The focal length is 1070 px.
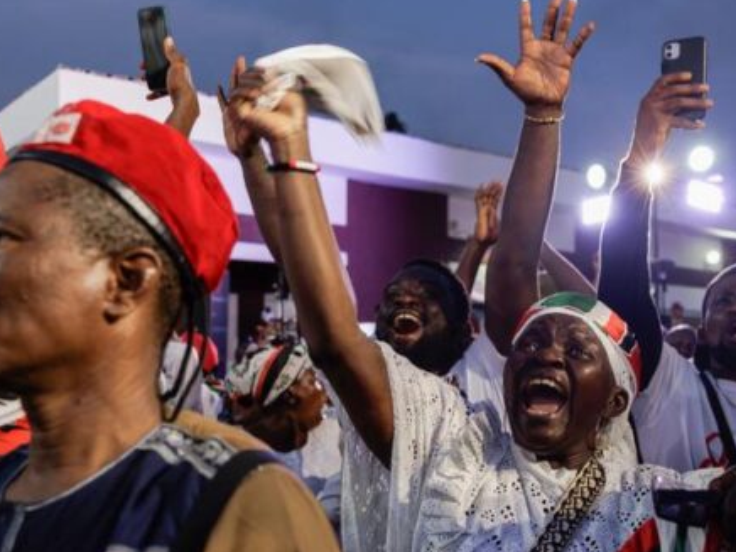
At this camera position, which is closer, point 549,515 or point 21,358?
point 21,358

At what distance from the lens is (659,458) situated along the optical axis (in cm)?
361

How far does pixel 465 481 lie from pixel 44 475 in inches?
59.3

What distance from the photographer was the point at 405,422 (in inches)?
113

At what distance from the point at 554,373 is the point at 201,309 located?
1.53 metres

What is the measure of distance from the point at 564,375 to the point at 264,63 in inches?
50.6

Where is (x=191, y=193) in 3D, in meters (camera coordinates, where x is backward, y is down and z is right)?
(-1.57, -0.12, -0.26)

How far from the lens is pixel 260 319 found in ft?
63.7

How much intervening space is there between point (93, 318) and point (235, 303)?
17.7 m

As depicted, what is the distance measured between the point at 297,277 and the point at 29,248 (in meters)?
1.02

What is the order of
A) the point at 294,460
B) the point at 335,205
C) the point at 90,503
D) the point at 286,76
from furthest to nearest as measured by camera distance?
the point at 335,205 > the point at 294,460 > the point at 286,76 > the point at 90,503

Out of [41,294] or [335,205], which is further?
[335,205]

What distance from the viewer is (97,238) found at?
1.49 metres

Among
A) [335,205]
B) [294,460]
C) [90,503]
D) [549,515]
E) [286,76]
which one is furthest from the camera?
[335,205]

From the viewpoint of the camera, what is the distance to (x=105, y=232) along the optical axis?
59.0 inches

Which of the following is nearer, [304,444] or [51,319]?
[51,319]

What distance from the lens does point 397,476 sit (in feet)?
9.40

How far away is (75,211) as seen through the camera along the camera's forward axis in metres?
1.49

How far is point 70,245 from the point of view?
1.48 metres

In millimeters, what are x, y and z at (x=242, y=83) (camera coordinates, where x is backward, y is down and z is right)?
(-2287, -405, -265)

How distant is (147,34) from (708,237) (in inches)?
1074

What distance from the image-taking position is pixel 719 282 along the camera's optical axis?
4.34 meters

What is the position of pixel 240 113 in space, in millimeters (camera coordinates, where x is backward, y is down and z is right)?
(-2303, -344, -270)
